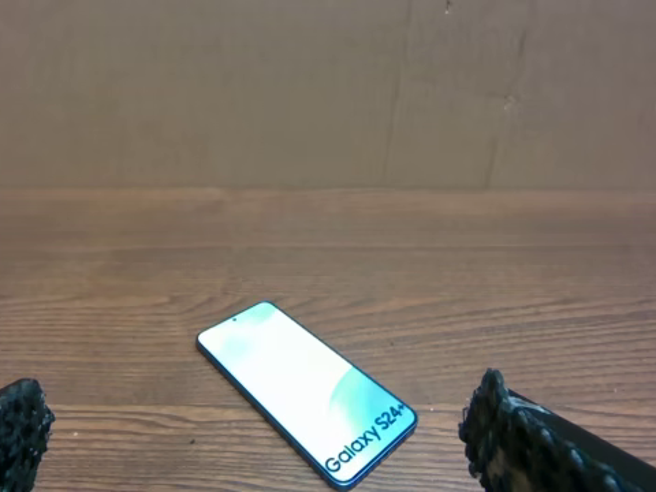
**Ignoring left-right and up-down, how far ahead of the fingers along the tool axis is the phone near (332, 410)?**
Estimated 13.8 centimeters.

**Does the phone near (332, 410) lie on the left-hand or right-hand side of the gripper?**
Looks like right.

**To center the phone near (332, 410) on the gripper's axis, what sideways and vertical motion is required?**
Move 4.4 centimeters right and 14.7 centimeters down.

